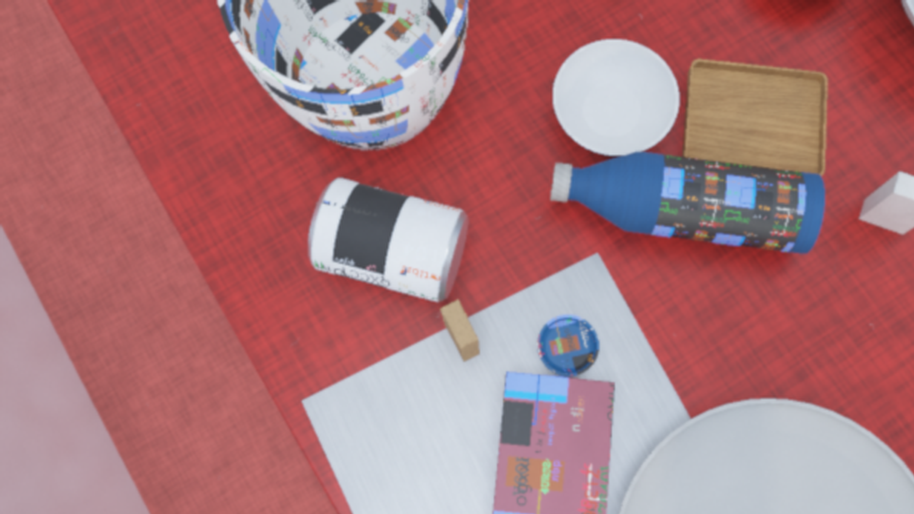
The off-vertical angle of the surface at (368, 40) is 90 deg.
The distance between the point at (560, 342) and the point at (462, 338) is 10.5 cm.
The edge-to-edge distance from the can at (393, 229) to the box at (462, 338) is 1.4 cm.
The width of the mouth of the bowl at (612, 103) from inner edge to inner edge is 10.0 cm.
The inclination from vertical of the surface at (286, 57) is 15 deg.
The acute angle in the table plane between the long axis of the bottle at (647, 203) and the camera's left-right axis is 8 deg.
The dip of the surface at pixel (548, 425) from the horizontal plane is 0 deg.
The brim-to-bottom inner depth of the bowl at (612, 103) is 2.7 cm.
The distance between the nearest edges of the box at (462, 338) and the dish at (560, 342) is 4.6 cm.
